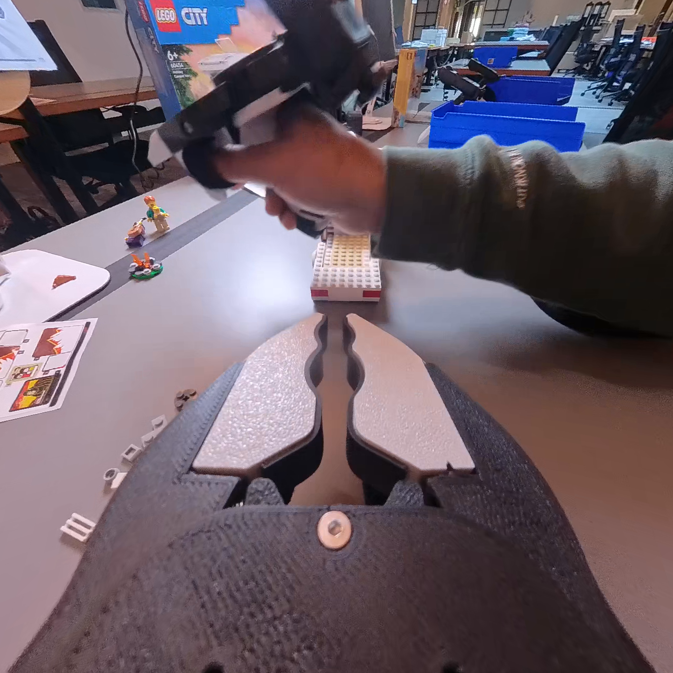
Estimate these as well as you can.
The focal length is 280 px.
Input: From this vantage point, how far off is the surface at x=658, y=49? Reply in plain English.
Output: It's roughly 70.4 cm from the lens.
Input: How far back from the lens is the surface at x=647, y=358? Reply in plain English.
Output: It's roughly 22.4 cm from the lens.
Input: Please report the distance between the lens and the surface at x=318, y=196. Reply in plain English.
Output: It's roughly 18.9 cm from the lens.
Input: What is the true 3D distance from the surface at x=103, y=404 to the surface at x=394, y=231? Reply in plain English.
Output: Roughly 23.7 cm in a straight line.
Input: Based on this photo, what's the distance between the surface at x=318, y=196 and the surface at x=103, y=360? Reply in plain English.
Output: Around 21.2 cm, point to point.
